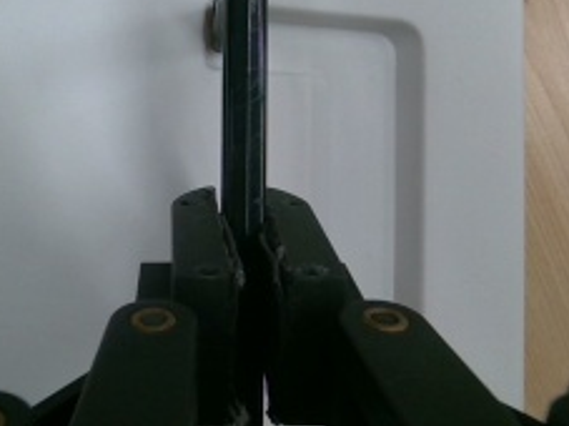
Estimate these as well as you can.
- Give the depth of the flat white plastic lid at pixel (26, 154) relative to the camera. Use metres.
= 0.122
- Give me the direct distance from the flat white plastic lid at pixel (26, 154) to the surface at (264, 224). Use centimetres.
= 6.7
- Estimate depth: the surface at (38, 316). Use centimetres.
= 12.0
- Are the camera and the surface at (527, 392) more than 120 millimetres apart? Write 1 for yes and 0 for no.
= 1
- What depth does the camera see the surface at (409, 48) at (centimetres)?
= 16.9
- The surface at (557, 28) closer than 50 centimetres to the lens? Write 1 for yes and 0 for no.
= 1
